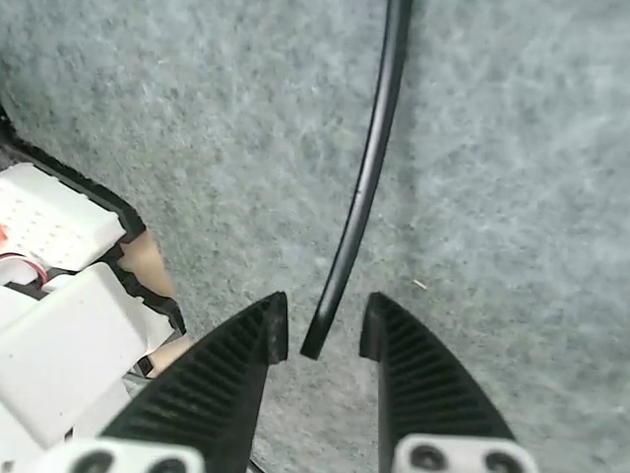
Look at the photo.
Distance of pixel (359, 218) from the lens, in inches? 4.5
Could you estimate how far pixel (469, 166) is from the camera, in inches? 4.3
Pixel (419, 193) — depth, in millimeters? 118
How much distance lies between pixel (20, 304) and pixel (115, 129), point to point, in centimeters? 7.9
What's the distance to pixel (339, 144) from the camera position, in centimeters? 12.0
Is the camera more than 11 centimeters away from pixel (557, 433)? yep
